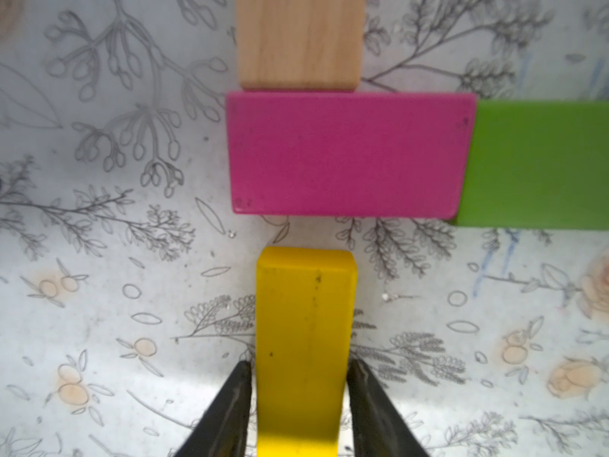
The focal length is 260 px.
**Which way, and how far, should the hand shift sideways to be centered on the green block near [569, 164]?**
Right 6.6cm.

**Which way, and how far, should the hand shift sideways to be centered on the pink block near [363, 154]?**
Right 1.5cm.

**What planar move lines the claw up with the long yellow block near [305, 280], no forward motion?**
Right 0.1cm; up 4.1cm.

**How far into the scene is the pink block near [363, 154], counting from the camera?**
6.4cm.

